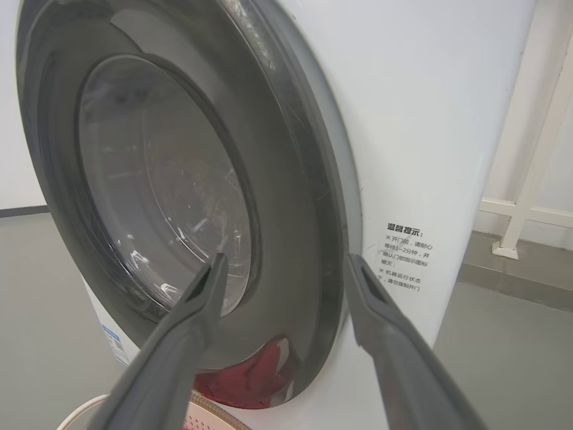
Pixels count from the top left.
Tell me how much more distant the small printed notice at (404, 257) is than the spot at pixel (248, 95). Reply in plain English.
The camera's distance to the small printed notice at (404, 257) is greater than its distance to the spot at pixel (248, 95) by 1.0 inches.
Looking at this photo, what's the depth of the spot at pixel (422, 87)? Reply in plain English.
From the viewpoint of this photo, the spot at pixel (422, 87) is 5.4 inches away.
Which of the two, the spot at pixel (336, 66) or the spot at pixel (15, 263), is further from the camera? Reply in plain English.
Of the spot at pixel (336, 66) and the spot at pixel (15, 263), the one with the larger depth is the spot at pixel (15, 263).
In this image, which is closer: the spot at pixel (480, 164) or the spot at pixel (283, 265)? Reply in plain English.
Of the spot at pixel (283, 265) and the spot at pixel (480, 164), the one nearer the lens is the spot at pixel (480, 164).
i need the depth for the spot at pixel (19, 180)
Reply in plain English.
Along the camera's viewing axis, the spot at pixel (19, 180) is 45.2 inches out.
